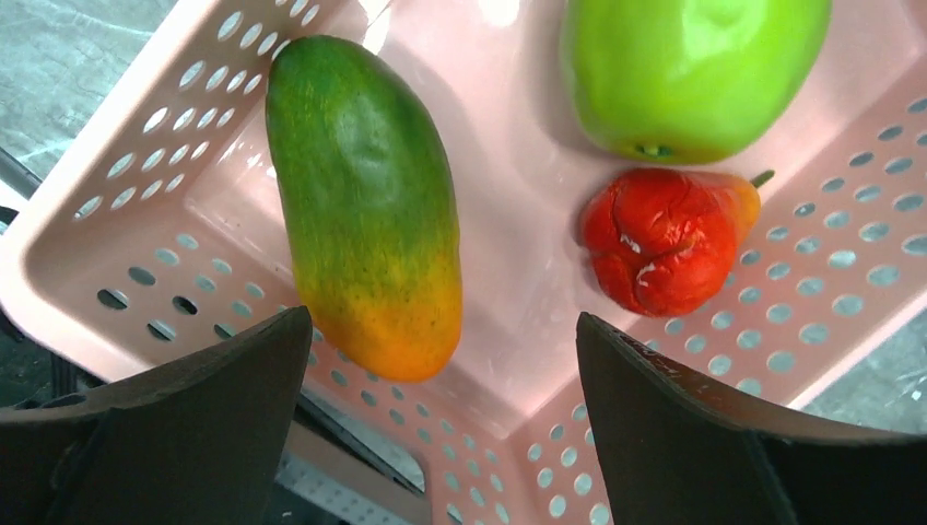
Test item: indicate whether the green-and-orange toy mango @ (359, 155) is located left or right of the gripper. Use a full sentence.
To bring the tool in line with the green-and-orange toy mango @ (359, 155), nudge it left.
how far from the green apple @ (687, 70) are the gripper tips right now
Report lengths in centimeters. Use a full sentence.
The distance from the fingertips to the green apple @ (687, 70) is 9.9 centimetres.
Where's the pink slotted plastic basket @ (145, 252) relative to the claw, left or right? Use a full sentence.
To bring the tool in line with the pink slotted plastic basket @ (145, 252), nudge it left.
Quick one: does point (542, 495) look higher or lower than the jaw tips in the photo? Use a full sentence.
In the photo, point (542, 495) appears lower than the jaw tips.
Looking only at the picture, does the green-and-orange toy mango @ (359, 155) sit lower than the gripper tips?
No.
